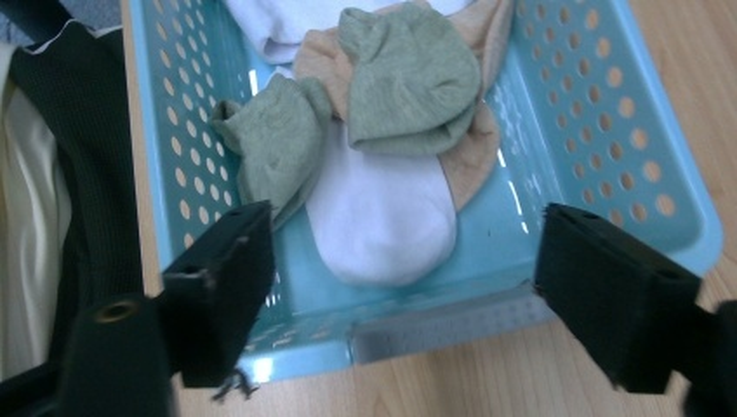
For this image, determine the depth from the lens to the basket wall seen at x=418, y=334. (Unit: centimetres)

13.7

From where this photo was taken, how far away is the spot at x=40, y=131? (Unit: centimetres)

25.6

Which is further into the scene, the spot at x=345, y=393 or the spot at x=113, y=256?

spot at x=113, y=256

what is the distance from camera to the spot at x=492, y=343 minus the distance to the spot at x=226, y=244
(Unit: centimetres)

13.8

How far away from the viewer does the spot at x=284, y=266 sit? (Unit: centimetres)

22.4

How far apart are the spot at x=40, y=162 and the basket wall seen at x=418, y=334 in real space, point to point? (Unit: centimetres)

26.6

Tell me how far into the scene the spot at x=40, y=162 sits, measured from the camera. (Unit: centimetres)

24.5

